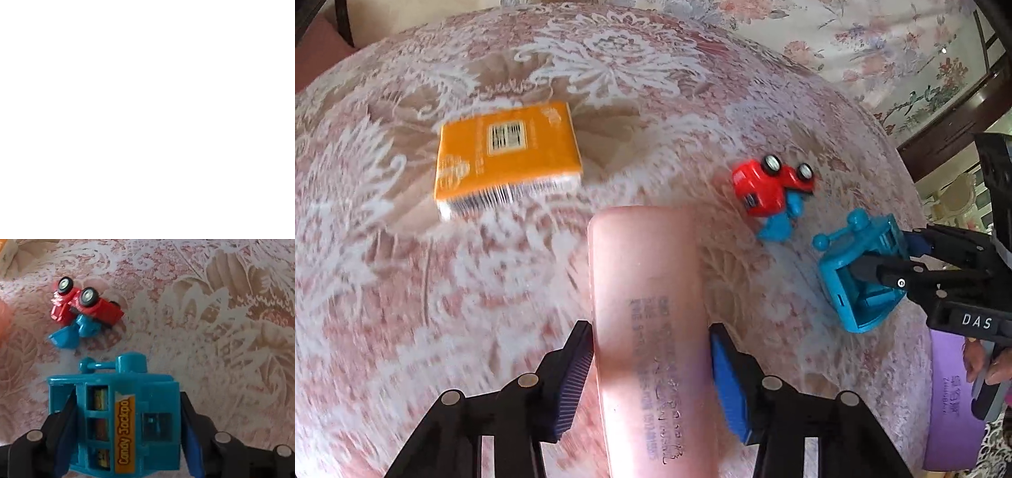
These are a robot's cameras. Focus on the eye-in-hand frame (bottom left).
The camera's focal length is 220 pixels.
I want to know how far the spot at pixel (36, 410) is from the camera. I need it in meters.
0.154

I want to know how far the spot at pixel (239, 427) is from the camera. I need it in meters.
0.146

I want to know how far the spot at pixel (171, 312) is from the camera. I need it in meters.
0.167

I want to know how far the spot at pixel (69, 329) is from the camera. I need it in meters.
0.148

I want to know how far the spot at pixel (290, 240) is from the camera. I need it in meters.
0.184

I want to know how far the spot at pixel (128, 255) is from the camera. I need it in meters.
0.182

